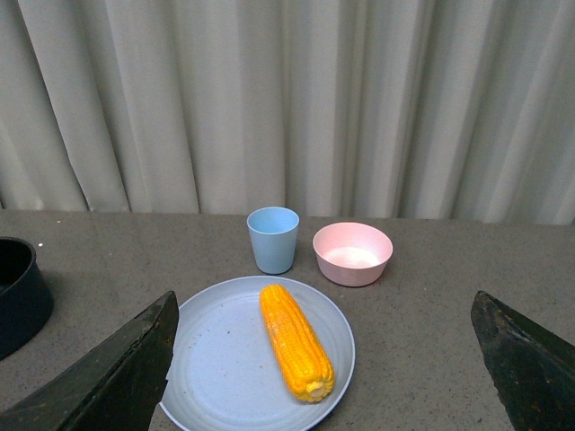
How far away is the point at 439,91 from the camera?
0.597 metres

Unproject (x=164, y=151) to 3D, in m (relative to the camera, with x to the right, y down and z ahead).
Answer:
(-0.213, -0.119, 0.618)

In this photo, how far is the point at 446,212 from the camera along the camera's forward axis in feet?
2.313

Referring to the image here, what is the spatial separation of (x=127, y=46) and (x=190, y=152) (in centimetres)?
19.3

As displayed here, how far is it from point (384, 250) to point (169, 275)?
332 millimetres

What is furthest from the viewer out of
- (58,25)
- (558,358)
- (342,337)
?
(58,25)

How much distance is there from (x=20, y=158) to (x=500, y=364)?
30.69 inches

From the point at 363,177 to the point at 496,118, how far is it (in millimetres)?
247

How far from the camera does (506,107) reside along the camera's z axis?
1.956ft

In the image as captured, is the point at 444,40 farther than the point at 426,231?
No

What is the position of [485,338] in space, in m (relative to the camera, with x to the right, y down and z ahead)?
(0.052, 0.031, 0.093)

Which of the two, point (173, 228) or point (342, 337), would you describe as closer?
point (342, 337)

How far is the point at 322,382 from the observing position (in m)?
0.352

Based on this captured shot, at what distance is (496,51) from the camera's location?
56.6 cm

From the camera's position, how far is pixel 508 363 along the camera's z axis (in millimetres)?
84

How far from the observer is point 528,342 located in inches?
3.06

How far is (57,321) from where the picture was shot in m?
0.472

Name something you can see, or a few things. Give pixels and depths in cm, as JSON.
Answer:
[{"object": "corn", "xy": [296, 341], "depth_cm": 37.8}]
